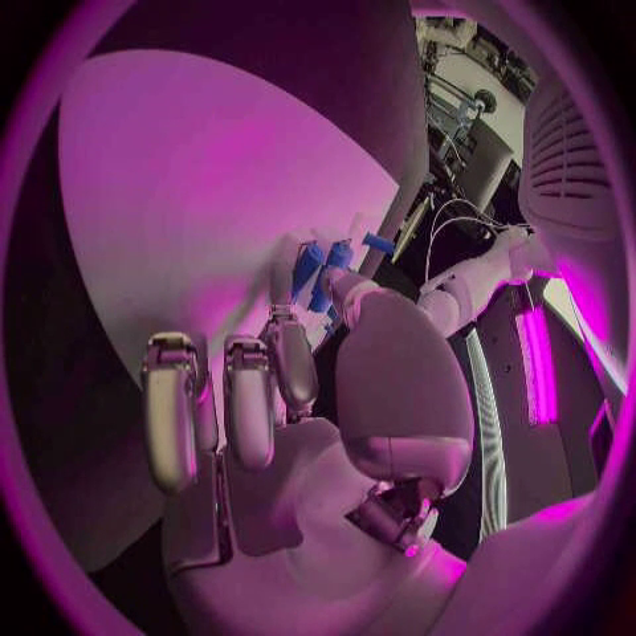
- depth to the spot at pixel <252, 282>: 0.115 meters
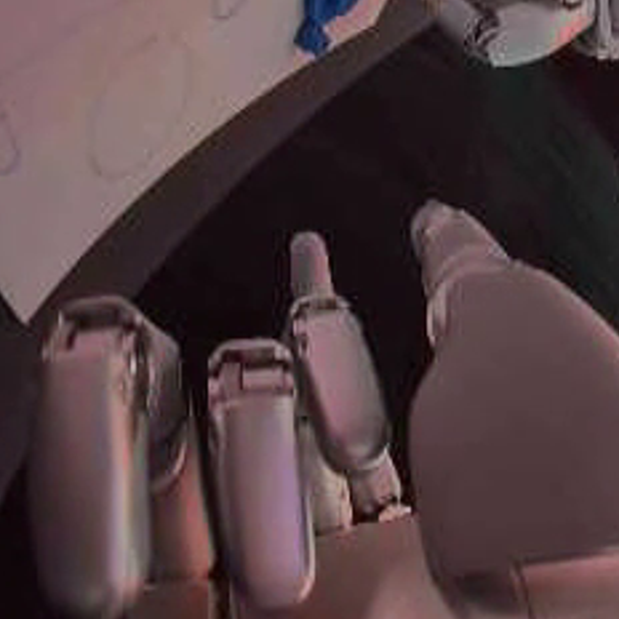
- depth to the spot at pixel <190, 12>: 0.145 meters
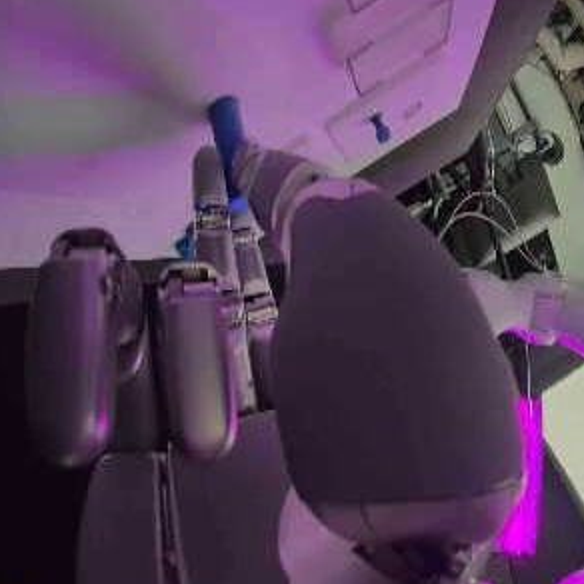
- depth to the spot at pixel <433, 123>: 0.294 meters
